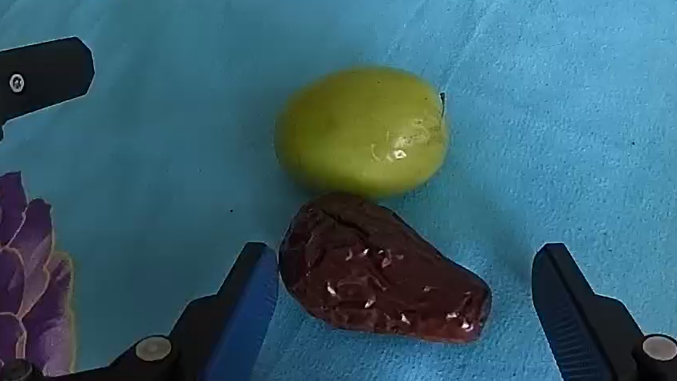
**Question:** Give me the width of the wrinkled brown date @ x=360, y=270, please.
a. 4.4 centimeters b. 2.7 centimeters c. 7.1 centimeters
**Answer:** b.

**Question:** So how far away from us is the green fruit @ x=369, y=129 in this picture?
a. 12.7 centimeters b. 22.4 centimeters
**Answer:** a.

